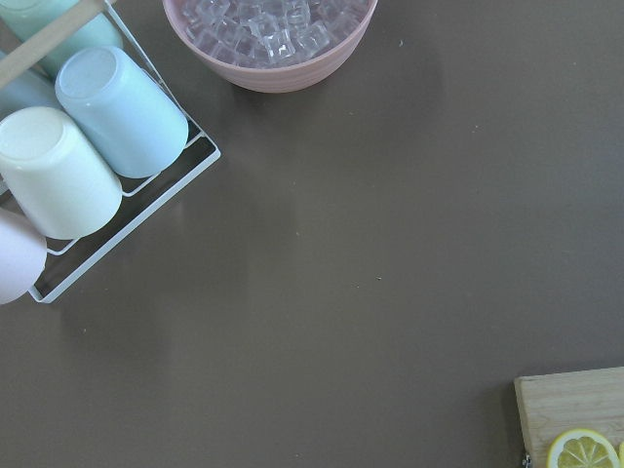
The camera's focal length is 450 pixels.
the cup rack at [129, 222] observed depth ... 0.450 meters
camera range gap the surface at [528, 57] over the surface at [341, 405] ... 0.071 meters
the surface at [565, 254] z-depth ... 0.425 meters
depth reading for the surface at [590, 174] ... 0.442 meters
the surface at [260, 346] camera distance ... 0.418 meters
